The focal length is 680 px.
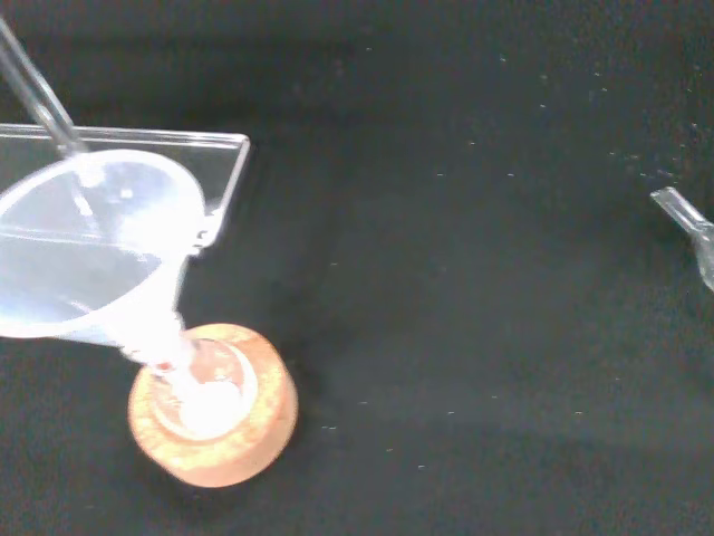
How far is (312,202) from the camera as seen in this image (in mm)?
445

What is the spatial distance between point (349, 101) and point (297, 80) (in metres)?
0.048

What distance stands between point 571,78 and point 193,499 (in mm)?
363

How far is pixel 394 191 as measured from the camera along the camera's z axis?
17.37 inches

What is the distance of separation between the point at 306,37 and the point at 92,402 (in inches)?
12.64

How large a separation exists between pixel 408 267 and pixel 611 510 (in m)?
0.168

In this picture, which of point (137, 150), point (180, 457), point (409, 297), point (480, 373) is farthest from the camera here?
point (137, 150)

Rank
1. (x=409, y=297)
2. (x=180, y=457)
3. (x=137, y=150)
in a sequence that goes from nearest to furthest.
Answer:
(x=180, y=457), (x=409, y=297), (x=137, y=150)

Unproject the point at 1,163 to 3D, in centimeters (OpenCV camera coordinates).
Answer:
(-26.2, -7.7, 50.3)

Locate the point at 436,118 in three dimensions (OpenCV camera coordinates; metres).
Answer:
(0.053, -0.104, 0.473)

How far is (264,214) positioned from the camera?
0.445 metres

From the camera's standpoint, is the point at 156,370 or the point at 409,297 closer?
the point at 156,370

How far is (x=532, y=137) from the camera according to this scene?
1.478 ft

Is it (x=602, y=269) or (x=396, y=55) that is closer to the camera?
(x=602, y=269)

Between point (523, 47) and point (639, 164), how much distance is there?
13.4 cm

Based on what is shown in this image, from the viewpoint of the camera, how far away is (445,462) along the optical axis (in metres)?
0.339

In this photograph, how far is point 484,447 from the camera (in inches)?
13.41

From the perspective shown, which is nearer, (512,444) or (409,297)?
(512,444)

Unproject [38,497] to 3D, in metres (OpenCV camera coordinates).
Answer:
(-0.167, 0.119, 0.357)

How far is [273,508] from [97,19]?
458 millimetres

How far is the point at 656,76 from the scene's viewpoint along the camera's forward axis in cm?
46.7

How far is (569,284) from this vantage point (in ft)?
1.265

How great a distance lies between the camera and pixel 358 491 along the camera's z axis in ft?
1.105
